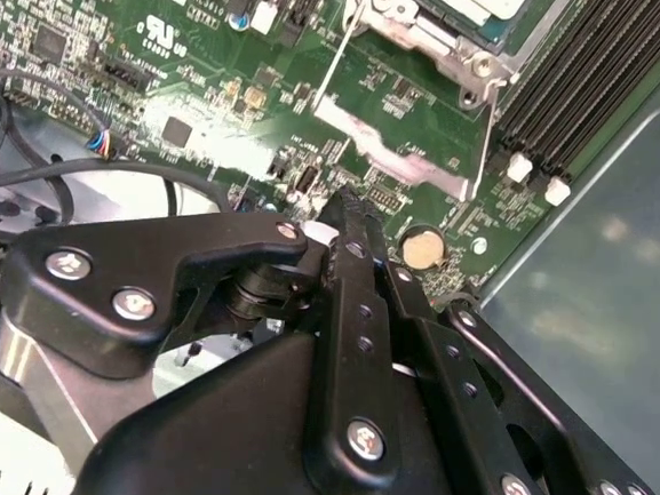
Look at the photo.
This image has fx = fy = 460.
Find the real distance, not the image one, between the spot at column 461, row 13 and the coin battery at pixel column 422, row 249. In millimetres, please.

99

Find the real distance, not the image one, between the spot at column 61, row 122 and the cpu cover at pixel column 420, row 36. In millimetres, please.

154

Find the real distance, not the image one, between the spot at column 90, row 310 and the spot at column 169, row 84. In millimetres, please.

147

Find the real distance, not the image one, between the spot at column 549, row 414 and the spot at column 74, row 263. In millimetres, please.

97

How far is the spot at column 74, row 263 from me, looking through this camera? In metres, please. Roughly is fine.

0.07

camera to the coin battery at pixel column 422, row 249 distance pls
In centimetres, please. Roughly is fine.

21

